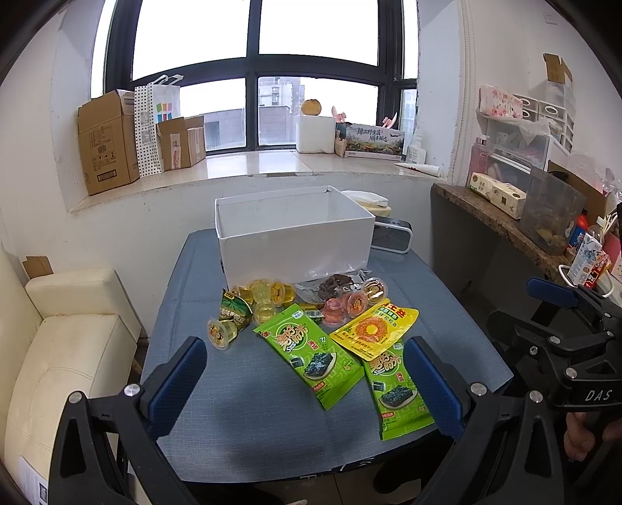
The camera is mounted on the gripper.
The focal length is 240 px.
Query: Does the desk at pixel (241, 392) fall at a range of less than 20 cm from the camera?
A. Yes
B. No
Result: B. No
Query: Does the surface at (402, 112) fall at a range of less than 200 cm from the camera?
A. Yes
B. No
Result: A. Yes
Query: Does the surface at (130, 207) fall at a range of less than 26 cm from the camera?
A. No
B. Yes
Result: A. No
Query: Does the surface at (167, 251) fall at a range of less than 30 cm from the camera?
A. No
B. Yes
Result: A. No
